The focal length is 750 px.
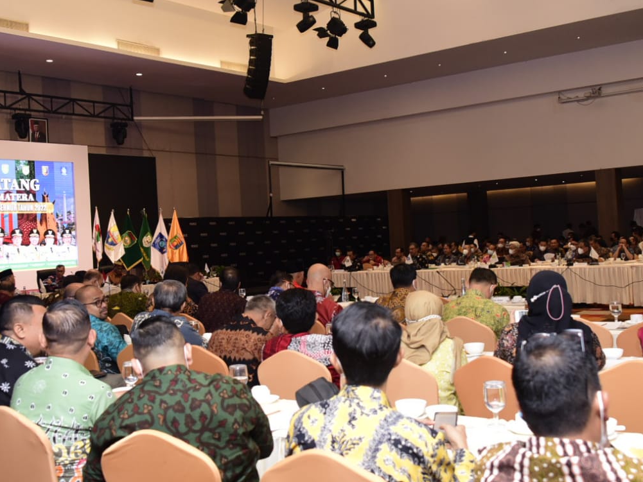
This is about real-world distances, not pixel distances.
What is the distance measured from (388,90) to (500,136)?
9.76ft

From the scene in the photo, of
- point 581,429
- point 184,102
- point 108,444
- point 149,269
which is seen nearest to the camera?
point 581,429

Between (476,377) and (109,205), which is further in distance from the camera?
(109,205)

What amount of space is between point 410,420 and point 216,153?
16304mm

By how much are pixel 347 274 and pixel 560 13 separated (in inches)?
229

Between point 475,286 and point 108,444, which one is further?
point 475,286

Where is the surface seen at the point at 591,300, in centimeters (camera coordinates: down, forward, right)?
(89, 1122, 403)

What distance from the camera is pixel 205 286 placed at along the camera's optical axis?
6.99 metres

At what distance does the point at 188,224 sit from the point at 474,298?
37.7ft

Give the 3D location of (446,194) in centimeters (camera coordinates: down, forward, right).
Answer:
(-129, 2071, 347)

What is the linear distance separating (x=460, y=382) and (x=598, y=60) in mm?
13002

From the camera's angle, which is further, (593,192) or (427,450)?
(593,192)

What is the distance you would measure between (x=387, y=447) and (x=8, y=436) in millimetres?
1350

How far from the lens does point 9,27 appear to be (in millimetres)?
12115

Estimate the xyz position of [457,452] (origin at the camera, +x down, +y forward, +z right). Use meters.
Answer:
(0.60, 2.12, 0.38)

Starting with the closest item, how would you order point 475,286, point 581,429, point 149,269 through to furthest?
point 581,429 → point 475,286 → point 149,269

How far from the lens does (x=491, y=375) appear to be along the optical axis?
3227 millimetres

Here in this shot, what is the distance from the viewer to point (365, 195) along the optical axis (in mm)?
19165

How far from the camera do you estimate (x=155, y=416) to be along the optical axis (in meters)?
2.20

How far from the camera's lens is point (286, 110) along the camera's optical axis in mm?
19150

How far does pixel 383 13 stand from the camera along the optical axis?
14859 millimetres

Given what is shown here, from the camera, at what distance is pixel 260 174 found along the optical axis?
1888cm

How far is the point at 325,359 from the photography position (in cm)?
379
